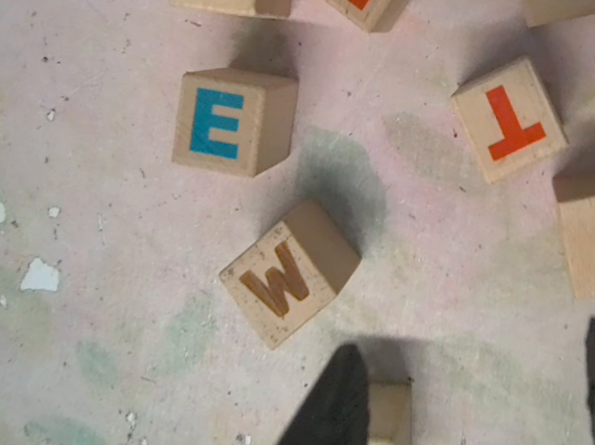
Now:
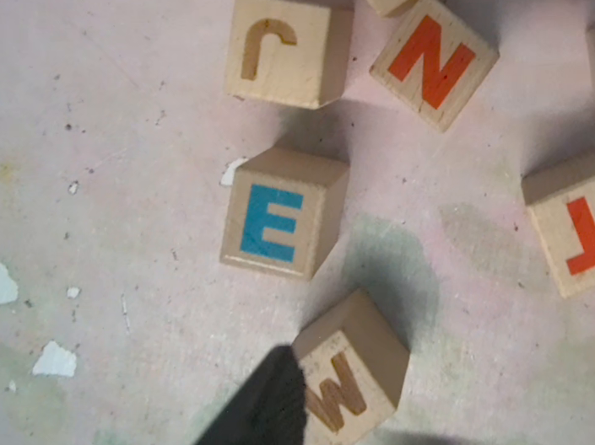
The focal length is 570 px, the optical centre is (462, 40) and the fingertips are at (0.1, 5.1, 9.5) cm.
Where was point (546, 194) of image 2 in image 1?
[467, 86]
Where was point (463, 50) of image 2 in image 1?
out of view
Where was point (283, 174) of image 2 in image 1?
[226, 78]
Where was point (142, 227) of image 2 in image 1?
[113, 149]
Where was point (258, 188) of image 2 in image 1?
[203, 91]
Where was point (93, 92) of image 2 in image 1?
[66, 26]
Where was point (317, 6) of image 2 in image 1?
out of view
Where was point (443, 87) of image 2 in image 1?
out of view
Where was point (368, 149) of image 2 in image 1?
[315, 66]
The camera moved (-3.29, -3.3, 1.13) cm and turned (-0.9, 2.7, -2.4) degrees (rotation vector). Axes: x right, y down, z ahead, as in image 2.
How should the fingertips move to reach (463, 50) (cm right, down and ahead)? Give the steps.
In image 1: out of view, so can't triangulate
Estimated depth ≈ 17.2 cm
Right of the camera = (x - centre x) * depth / focal length = (463 - 462) * 17.2 / 570 = 0.0 cm
Down from the camera = (y - centre y) * depth / focal length = (50 - 40) * 17.2 / 570 = 0.3 cm
Offset = (right, down, depth) - fingertips = (0.0, 0.3, 17.2) - (0.1, 5.1, 9.5) = (-0.1, -4.8, 7.7) cm
Would the fingertips close on that exact spot? no
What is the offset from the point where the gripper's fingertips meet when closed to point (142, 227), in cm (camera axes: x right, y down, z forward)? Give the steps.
In image 1: (113, 149)
Lens distortion: small
Corrected for the turn = (113, 149) rotated by (0.9, -2.7, 2.4) degrees = (72, 127)
Shift in y = 127 - 227 = -100 px
Pixels from centre = 127 - 40 = 87 px
Depth = (focal length * move down - pixels from centre * move ahead) / shift = (570 * (-3.3) - 87 * 1.13) / (-100) = (-1881 - 98.31) / (-100) = -1979.31 / (-100) = 19.8 cm
Right of the camera ≈ -11.2 cm
Down from the camera ≈ 6.1 cm
Offset = (right, down, depth) - fingertips = (-11.2, 6.1, 19.8) - (0.1, 5.1, 9.5) = (-11.3, 1.0, 10.3) cm
Would the fingertips close on that exact spot? no
